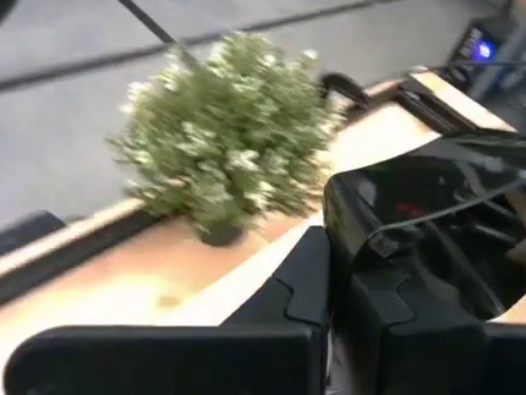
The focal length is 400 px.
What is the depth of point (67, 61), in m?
1.792
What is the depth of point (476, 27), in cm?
223.7
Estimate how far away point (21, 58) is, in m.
1.720
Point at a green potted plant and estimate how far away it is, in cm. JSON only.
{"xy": [225, 136], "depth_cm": 29.6}
